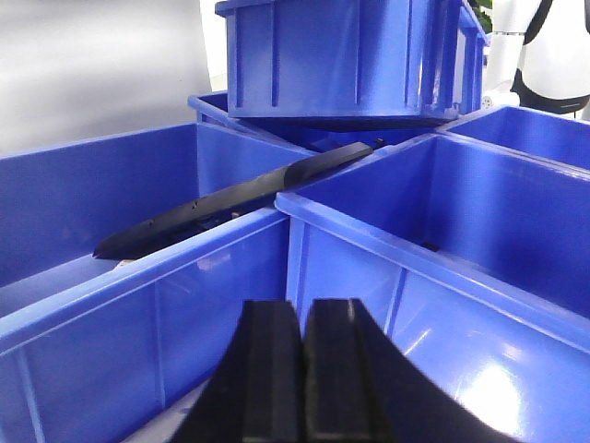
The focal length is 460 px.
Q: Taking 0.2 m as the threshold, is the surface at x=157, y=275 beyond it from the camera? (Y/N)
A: Y
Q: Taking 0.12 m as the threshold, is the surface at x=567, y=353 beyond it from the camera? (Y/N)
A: Y
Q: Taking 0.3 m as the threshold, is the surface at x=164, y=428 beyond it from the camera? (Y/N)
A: Y
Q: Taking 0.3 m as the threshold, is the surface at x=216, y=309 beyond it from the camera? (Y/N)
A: Y
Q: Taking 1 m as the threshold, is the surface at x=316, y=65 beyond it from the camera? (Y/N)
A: N
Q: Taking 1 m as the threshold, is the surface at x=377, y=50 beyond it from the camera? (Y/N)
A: N
